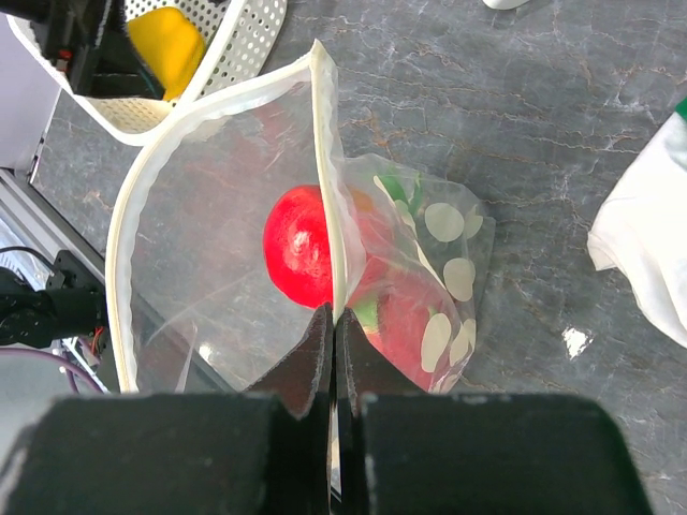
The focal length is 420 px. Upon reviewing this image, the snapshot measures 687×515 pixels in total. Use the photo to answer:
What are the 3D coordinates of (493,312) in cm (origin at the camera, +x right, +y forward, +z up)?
(12.1, 33.3, -4.3)

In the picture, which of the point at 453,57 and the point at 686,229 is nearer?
the point at 686,229

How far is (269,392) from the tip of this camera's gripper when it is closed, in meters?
0.07

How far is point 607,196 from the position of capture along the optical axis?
29.8 cm

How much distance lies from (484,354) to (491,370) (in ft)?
0.04

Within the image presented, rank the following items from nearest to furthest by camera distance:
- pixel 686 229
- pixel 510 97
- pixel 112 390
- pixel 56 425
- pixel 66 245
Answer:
1. pixel 56 425
2. pixel 686 229
3. pixel 510 97
4. pixel 112 390
5. pixel 66 245

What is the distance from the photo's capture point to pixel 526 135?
12.65 inches

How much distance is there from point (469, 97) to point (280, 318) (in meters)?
0.27

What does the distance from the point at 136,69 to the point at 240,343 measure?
0.28 m

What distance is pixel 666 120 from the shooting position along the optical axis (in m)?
0.28

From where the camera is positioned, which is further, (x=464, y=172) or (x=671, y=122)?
(x=464, y=172)

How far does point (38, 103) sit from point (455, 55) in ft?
2.03

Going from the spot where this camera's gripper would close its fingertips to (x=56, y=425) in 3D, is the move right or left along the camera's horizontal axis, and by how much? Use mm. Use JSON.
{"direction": "left", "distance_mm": 20}

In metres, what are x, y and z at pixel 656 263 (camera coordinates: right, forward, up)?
(0.206, 0.271, -0.003)

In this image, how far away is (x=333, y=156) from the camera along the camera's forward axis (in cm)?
14.8

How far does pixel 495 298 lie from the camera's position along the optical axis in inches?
13.07

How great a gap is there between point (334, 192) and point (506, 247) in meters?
0.23

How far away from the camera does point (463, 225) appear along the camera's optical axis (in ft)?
1.07

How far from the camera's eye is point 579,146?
1.002 feet

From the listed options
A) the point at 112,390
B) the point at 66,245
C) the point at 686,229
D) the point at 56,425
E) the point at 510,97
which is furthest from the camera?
the point at 66,245

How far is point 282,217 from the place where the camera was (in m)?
0.24

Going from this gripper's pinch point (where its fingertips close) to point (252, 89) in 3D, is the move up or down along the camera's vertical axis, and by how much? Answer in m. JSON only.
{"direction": "up", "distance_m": 0.086}

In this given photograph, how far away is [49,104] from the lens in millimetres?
606

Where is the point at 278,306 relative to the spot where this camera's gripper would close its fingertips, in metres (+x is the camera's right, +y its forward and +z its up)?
(-0.061, 0.274, -0.027)

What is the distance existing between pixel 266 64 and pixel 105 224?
0.30m

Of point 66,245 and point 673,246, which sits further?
point 66,245

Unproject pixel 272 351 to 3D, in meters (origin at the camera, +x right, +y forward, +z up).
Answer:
(-0.070, 0.427, -0.094)
